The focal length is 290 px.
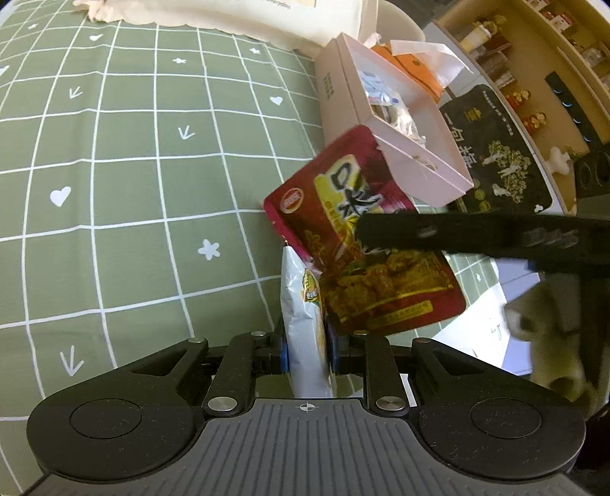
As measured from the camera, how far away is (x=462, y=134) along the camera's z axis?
0.385 metres

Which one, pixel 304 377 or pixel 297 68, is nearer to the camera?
pixel 304 377

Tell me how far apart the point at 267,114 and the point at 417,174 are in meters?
0.176

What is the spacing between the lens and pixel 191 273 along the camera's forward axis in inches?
6.33

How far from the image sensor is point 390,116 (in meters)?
0.328

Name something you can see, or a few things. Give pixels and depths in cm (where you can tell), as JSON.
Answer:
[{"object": "pink box", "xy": [419, 168], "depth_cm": 29.0}, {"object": "red snack packet", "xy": [343, 198]}, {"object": "black printed bag", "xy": [496, 152], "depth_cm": 34.1}, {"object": "silver-white snack packet", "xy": [302, 301], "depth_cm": 11.9}, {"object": "green checked tablecloth", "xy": [133, 190], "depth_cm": 15.6}, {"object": "orange package", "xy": [412, 68], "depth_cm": 39.5}]

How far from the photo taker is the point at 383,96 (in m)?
0.308

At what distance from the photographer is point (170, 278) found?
15.3 cm

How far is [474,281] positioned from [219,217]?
0.364 m

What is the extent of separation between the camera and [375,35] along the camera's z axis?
58.3cm

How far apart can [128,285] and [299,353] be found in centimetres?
10.2

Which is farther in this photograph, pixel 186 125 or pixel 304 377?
pixel 186 125

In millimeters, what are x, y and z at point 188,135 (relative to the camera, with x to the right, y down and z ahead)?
(-90, -90, 194)

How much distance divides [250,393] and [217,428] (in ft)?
0.057

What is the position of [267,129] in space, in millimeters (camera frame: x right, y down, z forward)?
(-35, -112, 242)

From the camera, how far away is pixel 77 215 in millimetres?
130

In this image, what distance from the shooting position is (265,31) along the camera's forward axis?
0.967 ft

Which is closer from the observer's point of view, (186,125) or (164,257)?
(164,257)
